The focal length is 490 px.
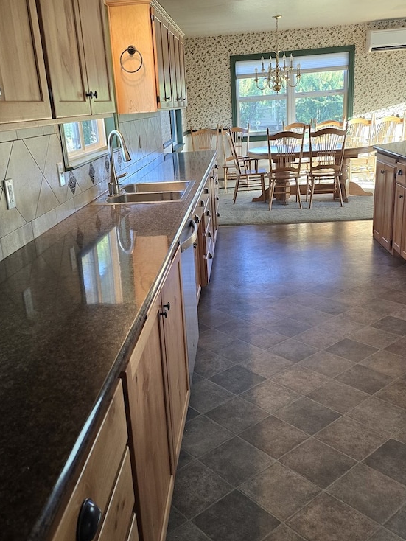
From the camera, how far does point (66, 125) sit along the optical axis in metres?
2.56

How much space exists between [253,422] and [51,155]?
1.48 m

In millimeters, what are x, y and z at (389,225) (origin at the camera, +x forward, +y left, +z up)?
(4278, -1611, 385)

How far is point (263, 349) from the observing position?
2771 mm

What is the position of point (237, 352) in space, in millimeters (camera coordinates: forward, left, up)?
(2749, -194, -461)

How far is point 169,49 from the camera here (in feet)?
13.0

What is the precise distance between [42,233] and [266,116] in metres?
7.54

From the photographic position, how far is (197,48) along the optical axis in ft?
28.0

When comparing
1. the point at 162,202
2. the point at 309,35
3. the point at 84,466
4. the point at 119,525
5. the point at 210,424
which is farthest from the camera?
the point at 309,35

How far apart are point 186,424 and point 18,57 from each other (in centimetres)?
156

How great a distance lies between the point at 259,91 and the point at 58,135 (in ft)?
23.4

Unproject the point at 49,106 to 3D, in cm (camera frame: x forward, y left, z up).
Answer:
(147, 47, 50)

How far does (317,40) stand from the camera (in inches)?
331

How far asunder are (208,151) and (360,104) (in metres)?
4.44

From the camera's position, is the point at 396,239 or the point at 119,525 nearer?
the point at 119,525

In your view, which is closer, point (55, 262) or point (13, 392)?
point (13, 392)

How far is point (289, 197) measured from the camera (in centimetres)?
713

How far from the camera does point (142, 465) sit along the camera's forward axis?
1168 mm

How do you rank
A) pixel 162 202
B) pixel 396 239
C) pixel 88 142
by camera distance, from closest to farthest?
pixel 162 202, pixel 88 142, pixel 396 239

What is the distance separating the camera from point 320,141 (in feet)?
22.1

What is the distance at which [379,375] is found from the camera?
2.47 meters

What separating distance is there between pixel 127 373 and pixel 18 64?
0.85m

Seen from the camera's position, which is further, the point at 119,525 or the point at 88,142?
the point at 88,142
